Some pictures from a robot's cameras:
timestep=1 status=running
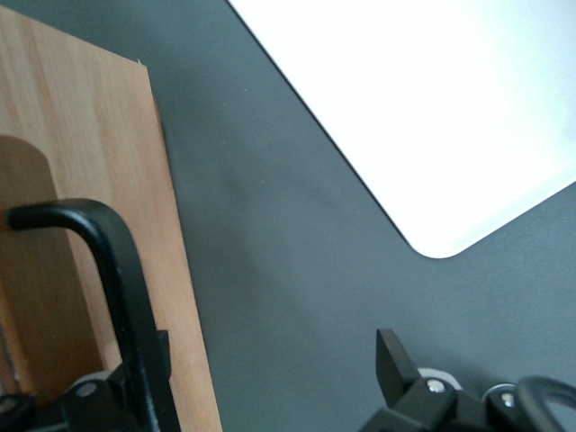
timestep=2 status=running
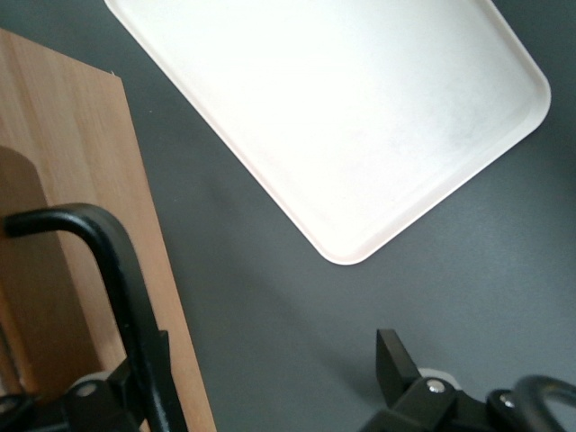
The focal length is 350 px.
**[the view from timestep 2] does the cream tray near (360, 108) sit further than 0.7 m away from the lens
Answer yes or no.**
No

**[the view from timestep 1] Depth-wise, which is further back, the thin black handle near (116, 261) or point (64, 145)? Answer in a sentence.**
Point (64, 145) is the farther one.

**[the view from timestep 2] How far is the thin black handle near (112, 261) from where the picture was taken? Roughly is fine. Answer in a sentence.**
It's 0.11 m away.

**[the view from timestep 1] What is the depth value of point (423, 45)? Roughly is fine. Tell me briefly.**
Close to 0.32 m.

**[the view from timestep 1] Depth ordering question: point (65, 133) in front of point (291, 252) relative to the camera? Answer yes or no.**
Yes

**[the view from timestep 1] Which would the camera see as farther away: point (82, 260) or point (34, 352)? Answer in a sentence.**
Point (82, 260) is further.

